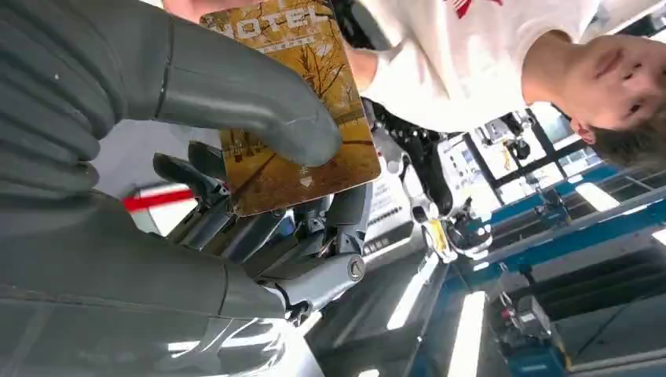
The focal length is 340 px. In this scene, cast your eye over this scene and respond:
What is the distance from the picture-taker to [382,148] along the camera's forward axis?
172.9 cm

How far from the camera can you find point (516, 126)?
3.687 m

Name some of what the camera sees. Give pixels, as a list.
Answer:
- card (345, 161)
